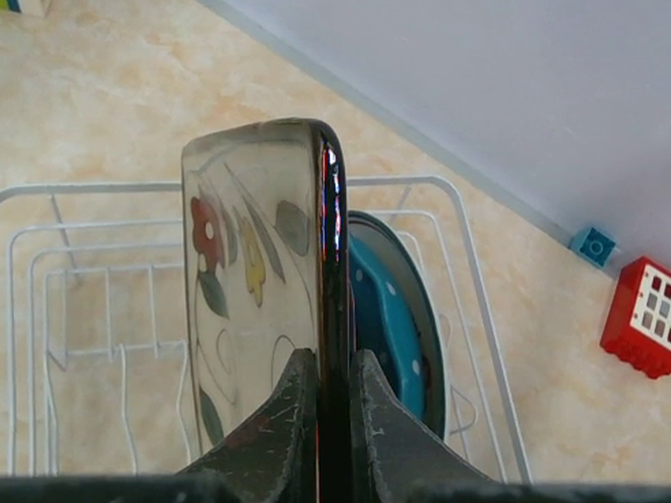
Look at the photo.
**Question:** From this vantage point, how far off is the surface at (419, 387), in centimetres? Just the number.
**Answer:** 27.8

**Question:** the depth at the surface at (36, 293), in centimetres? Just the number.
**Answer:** 44.1

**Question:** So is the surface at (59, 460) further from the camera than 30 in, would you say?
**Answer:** Nope

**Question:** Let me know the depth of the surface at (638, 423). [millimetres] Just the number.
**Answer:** 518

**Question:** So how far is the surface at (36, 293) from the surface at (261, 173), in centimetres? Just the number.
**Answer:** 34.3

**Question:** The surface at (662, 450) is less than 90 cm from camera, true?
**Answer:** Yep

